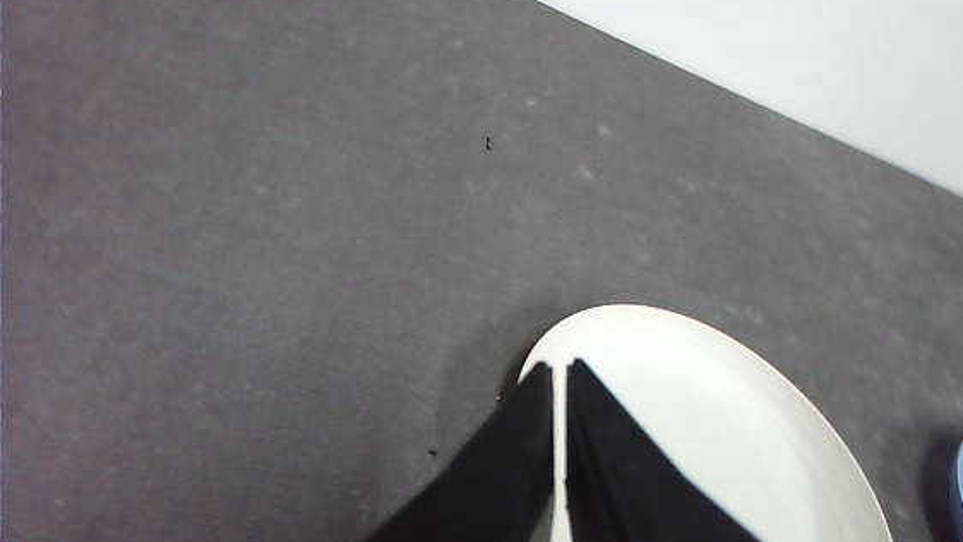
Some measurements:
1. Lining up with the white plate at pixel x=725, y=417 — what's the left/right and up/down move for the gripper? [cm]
8.8 centimeters right / 18.9 centimeters down
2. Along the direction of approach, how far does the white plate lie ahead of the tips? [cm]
Roughly 24.9 centimeters
